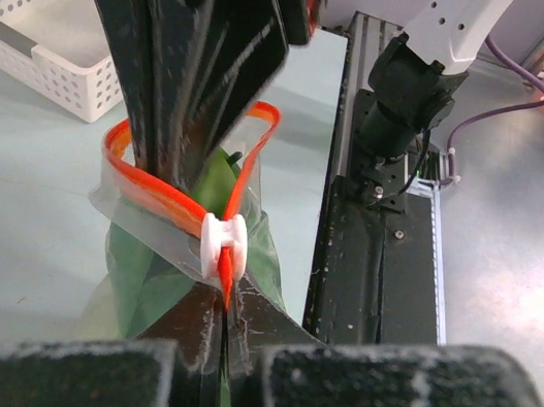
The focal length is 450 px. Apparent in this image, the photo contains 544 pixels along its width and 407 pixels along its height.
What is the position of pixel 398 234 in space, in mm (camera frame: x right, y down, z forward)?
(138, 34, 502)

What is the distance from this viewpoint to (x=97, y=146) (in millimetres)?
471

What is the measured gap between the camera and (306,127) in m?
0.577

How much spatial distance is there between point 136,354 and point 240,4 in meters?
0.137

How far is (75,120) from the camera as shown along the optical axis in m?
0.485

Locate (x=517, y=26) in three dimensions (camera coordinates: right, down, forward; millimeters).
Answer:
(382, -278, 731)

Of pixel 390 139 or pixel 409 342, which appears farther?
pixel 390 139

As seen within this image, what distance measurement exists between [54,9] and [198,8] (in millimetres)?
571

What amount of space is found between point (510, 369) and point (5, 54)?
0.551m

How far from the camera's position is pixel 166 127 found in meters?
0.139

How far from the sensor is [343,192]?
1.712ft

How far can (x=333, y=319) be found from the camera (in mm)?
425

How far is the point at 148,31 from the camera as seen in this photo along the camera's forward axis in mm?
129

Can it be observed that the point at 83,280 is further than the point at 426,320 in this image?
No

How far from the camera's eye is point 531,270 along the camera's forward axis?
1.729 ft

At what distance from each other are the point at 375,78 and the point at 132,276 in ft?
1.311

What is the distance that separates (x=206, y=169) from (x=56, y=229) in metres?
0.299

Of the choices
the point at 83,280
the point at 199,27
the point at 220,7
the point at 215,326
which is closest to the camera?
the point at 215,326

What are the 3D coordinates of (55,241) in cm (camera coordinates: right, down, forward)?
(-20.2, 3.6, 39.6)

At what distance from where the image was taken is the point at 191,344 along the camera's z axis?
0.249 feet

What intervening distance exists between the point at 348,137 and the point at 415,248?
16.5cm

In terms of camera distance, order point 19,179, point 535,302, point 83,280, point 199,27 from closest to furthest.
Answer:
point 199,27, point 83,280, point 19,179, point 535,302

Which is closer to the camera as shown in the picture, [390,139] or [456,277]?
[456,277]
